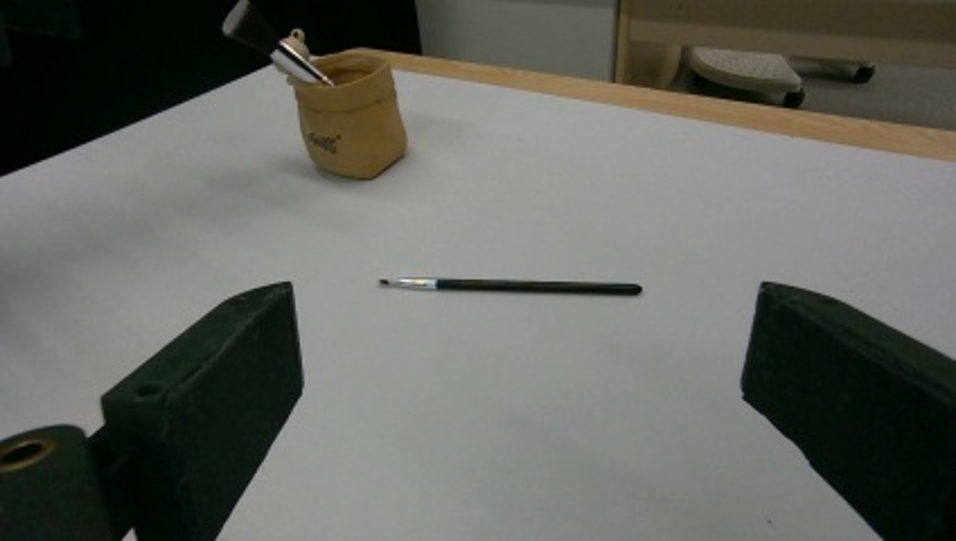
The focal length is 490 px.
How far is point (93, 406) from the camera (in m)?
0.248
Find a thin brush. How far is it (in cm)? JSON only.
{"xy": [246, 28], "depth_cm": 31.0}
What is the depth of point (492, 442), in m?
0.210
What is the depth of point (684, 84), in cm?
188.3
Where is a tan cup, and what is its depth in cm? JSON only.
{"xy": [350, 118], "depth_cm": 35.8}
